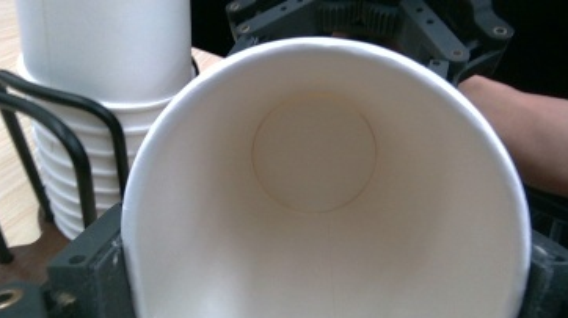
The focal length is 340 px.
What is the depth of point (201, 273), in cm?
9.5
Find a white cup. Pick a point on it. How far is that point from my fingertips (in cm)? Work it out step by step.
Where the fingertips would meet: pixel (292, 210), depth ≈ 11.4 cm
White cup: pixel (324, 227), depth ≈ 15.5 cm
Ahead = object depth − fingertip depth = 15.5 − 11.4 = 4.1 cm
Right of the fingertips ≈ 1.8 cm
Down from the fingertips ≈ 1.1 cm
Distance = √(ahead² + right² + down²) = √(4.1² + 1.8² + 1.1²) = 4.6 cm
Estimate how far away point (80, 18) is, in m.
0.139
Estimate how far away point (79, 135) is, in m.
0.170
